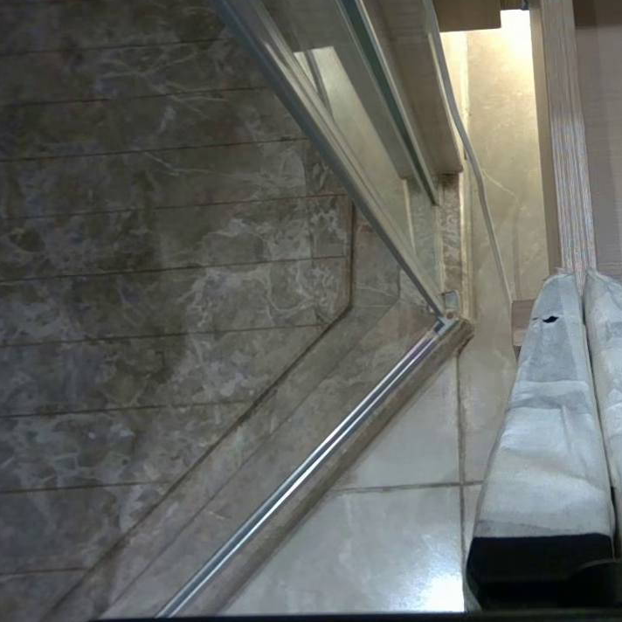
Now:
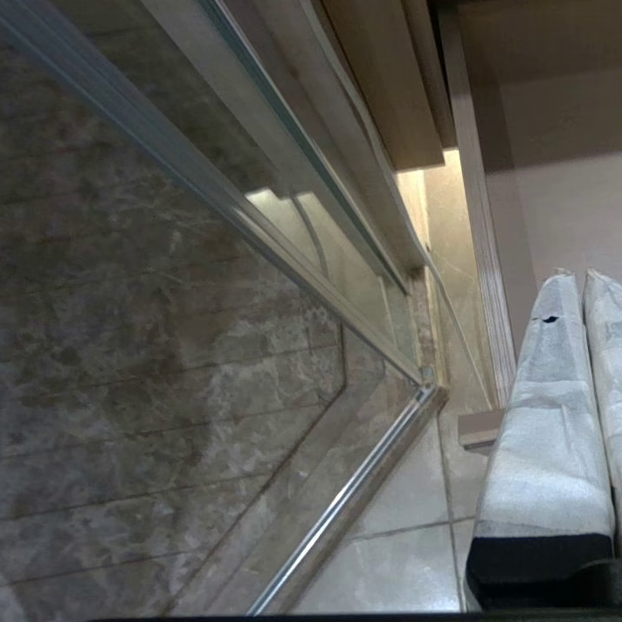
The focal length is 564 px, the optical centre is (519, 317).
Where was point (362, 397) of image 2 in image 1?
[368, 323]
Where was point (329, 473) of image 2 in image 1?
[320, 409]
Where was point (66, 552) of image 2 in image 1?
[4, 468]
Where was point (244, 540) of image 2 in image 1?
[212, 477]
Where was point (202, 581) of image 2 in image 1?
[159, 520]
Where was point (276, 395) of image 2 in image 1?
[267, 310]
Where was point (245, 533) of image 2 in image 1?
[214, 469]
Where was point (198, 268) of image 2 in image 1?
[191, 152]
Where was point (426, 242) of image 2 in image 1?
[465, 138]
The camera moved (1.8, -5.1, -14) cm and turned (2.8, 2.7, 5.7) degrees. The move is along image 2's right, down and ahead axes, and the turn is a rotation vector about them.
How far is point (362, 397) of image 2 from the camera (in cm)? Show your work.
In image 1: (368, 323)
Lens distortion: small
Corrected for the turn = (368, 323) rotated by (-2.8, -2.7, -5.7) degrees = (342, 367)
Parallax in y = 367 - 397 = -30 px
Pixels from centre = 367 - 317 = 50 px
Depth = (focal length * move down - pixels from centre * move ahead) / parallax = (564 * (-5.1) - 50 * (-14)) / (-30) = (-2876.4 - (-700)) / (-30) = -2176.4 / (-30) = 72.5 cm
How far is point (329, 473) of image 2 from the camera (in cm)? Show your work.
In image 1: (320, 409)
Lens distortion: small
Corrected for the turn = (320, 409) rotated by (-2.8, -2.7, -5.7) degrees = (299, 461)
Parallax in x = 299 - 329 = -30 px
Pixels from centre = 299 - 519 = -220 px
Depth = (focal length * move right - pixels from centre * move ahead) / parallax = (564 * 1.8 - (-220) * (-14)) / (-30) = (1015.2 - 3080) / (-30) = -2064.8 / (-30) = 68.8 cm
